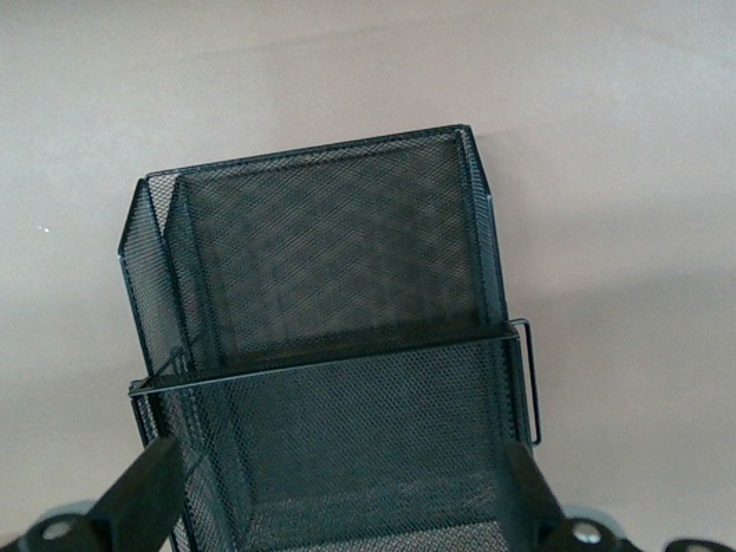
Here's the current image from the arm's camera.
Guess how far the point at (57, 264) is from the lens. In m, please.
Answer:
About 0.481 metres from the camera.
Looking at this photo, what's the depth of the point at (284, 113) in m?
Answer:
About 0.451 metres from the camera.
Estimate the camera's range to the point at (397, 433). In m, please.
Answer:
The camera is 0.505 metres from the point at (397, 433).
